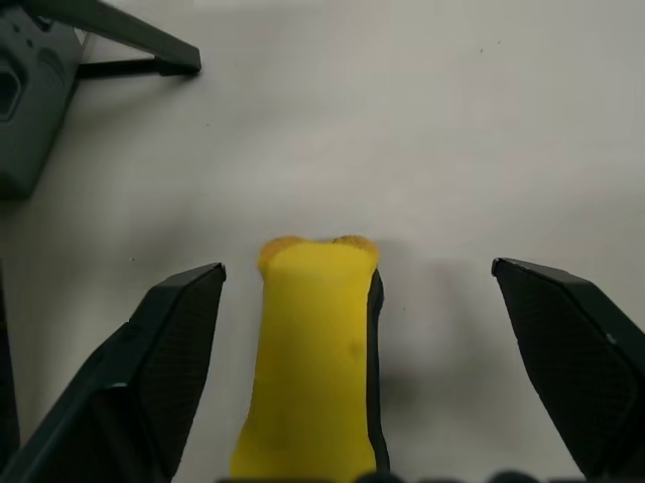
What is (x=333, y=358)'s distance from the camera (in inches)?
4.21

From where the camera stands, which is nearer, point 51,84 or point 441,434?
point 441,434

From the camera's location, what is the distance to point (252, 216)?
0.469 ft

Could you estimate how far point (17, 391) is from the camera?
0.413ft

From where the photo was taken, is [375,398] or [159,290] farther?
[375,398]

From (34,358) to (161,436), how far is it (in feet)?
0.309

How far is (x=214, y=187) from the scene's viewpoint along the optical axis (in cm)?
14.9

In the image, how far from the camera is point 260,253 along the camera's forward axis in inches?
4.87

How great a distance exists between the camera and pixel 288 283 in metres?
0.114

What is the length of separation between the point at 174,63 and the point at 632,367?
0.572 feet

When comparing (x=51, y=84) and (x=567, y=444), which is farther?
(x=51, y=84)

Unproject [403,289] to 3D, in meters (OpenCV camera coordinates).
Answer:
(0.028, 0.016, 0.128)

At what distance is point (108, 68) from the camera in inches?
6.83

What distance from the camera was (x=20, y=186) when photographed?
146 mm

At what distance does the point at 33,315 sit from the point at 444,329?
0.138m

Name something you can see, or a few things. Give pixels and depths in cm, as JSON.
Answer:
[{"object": "eraser", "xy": [317, 352], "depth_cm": 10.7}]

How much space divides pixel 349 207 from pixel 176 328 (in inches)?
3.29

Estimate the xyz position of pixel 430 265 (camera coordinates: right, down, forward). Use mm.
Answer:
(37, 8, 130)
